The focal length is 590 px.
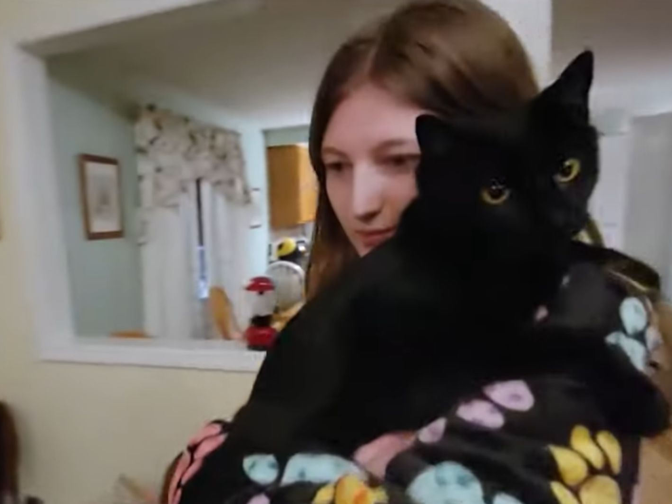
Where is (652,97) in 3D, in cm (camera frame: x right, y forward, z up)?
(180, 331, 88)

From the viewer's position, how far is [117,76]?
2.60m

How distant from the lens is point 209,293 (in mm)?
2803

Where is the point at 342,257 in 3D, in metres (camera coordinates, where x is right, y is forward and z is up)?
(0.01, 0.60, -0.01)

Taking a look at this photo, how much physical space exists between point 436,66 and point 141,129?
2429 mm

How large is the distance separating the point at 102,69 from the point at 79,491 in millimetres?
1656

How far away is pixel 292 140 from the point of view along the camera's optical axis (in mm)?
4155

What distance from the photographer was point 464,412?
331mm

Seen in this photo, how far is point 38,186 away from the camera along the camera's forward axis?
5.97 ft

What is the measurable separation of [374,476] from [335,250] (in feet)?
0.97

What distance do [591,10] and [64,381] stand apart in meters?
2.10

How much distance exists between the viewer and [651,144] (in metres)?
3.26

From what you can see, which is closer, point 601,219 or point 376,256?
point 376,256

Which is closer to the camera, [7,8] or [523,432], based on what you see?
[523,432]

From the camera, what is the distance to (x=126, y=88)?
2.66 metres

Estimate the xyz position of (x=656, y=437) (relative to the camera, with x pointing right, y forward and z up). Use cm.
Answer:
(21, 38, -12)

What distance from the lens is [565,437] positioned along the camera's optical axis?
313mm

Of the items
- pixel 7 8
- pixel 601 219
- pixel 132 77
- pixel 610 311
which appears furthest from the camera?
pixel 601 219

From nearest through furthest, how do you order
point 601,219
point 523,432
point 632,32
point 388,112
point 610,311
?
point 523,432
point 610,311
point 388,112
point 632,32
point 601,219

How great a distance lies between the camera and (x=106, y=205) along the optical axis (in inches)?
97.0

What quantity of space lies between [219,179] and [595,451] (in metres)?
3.09

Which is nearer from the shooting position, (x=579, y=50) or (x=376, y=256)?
(x=376, y=256)

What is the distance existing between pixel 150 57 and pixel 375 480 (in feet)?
8.13
